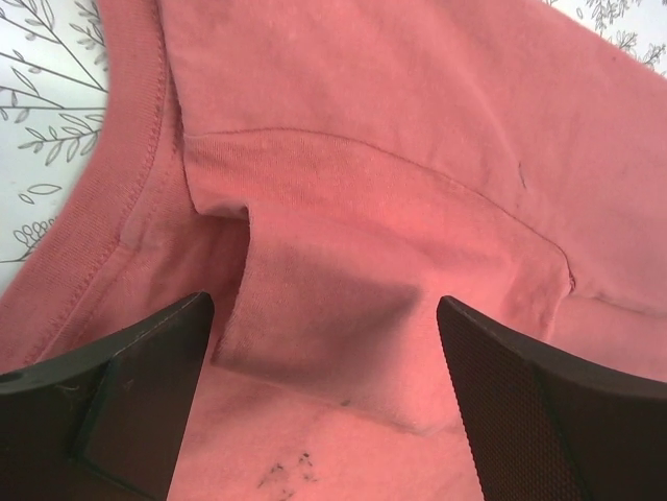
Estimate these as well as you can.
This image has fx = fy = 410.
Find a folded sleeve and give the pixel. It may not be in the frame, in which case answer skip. (344, 303)
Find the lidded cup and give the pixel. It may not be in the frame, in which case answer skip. skip
